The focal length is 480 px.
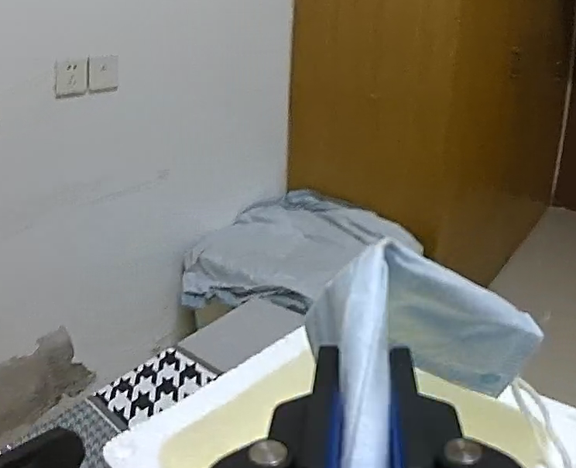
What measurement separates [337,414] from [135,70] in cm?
119.1

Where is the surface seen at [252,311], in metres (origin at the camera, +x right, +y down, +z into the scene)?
(-0.047, 0.100, 0.616)

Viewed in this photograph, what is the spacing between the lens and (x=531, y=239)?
8.939 ft

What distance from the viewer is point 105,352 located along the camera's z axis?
1.260m

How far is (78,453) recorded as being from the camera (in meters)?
0.135

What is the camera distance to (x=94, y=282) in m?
1.186

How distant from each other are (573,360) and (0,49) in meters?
2.109

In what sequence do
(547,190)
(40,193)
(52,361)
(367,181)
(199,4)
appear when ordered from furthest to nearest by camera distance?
(547,190)
(367,181)
(199,4)
(52,361)
(40,193)

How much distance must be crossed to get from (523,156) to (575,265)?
787 millimetres

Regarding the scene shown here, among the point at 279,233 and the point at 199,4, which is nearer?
the point at 199,4

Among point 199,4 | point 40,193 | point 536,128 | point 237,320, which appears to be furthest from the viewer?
point 536,128

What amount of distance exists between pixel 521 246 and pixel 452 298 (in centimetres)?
284.5

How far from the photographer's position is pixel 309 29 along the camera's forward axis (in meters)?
1.471

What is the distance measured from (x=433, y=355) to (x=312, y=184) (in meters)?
1.518

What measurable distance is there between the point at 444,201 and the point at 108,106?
0.988 m

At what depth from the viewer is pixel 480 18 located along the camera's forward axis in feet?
4.188

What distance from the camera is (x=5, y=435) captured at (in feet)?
3.319

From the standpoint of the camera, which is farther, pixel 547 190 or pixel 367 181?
pixel 547 190

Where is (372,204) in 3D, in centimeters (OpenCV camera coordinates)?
(27.1, -9.4, 152.0)

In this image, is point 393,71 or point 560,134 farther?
point 560,134

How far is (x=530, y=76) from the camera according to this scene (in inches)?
77.18

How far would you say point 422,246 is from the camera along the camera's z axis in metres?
1.444

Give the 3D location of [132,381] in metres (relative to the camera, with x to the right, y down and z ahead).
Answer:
(-0.172, 0.156, 0.477)
